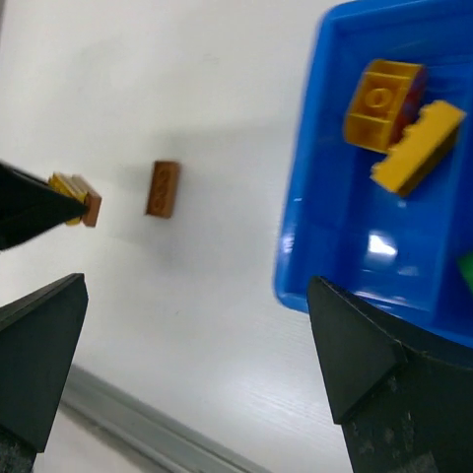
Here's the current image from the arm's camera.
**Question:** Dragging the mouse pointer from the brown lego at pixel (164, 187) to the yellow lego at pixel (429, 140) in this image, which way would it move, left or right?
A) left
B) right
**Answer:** B

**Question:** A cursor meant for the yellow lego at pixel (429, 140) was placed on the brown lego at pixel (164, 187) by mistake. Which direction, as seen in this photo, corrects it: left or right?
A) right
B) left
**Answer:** A

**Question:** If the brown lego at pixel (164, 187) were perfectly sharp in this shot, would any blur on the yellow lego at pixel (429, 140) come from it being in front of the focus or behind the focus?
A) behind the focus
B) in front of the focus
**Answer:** B

